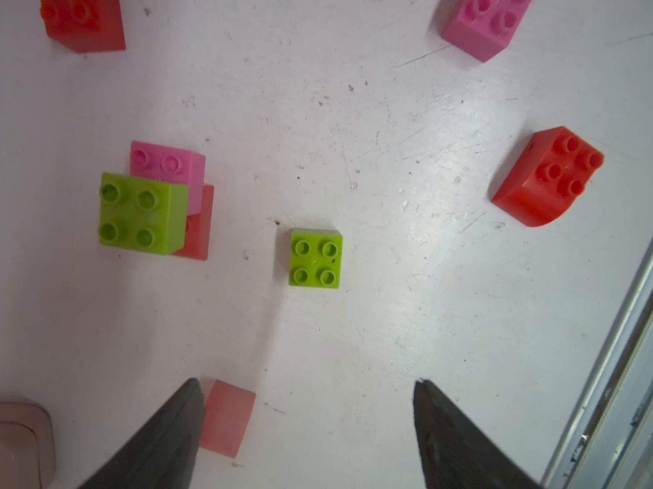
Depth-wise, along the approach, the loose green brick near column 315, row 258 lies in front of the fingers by 8 cm.
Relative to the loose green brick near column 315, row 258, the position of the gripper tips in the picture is lower.
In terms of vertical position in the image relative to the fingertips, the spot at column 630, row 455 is further down.
